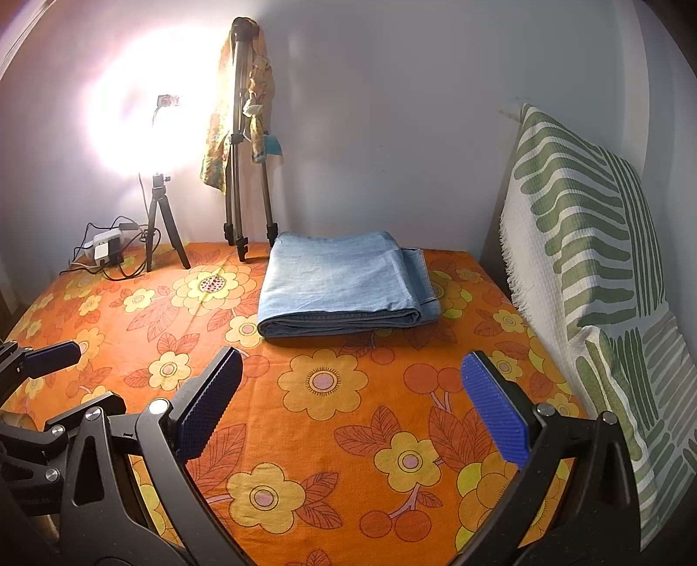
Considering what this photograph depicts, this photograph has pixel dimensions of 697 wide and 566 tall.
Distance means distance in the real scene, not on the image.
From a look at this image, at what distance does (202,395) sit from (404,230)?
0.61 m

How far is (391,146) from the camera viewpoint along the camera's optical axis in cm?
52.8

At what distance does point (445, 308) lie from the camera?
0.46 m

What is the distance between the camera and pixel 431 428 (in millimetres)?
261

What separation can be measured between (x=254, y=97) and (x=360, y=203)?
32.6 cm

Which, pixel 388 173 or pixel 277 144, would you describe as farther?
pixel 388 173

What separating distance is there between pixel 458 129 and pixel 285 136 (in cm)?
38.1

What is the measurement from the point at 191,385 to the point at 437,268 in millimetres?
563

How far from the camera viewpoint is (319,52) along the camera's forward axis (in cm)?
40.3

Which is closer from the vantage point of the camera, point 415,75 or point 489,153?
point 415,75

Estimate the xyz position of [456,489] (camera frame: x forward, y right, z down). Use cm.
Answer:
(19.3, 10.8, 21.7)

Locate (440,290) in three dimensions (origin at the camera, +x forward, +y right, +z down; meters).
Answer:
(0.504, 0.175, 0.028)

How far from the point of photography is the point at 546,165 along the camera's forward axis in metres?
0.42

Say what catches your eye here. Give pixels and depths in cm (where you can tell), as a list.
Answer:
- taller tripod [236, 174]: 45.2 cm
- small black tripod [159, 191]: 43.3 cm
- orange flowered bedspread [331, 392]: 29.9 cm
- green striped pillow [601, 261]

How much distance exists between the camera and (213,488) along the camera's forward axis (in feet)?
0.57

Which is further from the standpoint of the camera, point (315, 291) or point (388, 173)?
point (388, 173)

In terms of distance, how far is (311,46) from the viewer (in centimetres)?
39.4

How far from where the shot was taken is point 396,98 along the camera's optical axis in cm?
46.9
